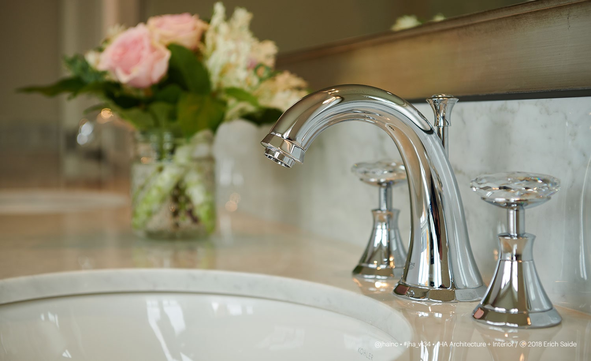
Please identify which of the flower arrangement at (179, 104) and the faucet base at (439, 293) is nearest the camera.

The faucet base

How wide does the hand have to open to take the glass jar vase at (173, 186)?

8.3 cm

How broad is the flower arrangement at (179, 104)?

24.6 cm

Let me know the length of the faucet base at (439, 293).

6.4 cm

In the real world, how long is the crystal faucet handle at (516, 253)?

10.1 cm

